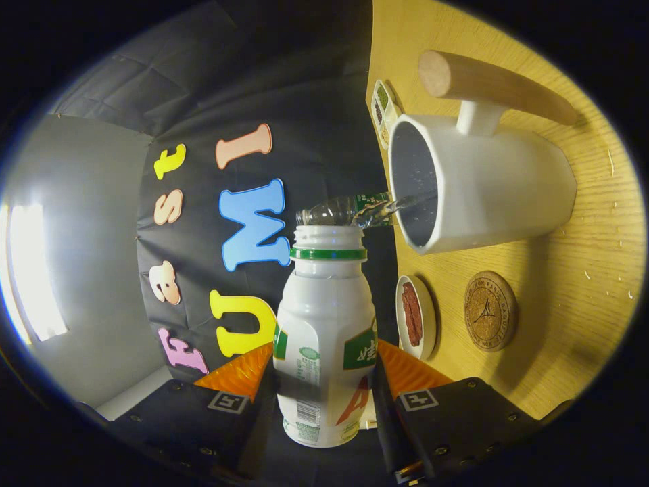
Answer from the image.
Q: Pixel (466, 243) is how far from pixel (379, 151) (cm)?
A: 81.4cm
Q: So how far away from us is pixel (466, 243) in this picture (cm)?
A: 7.3cm
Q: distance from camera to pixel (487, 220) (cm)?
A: 6.5cm
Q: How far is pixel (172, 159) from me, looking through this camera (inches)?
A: 35.9in
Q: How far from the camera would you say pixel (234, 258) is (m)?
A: 0.824m
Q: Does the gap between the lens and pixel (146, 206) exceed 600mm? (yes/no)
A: yes
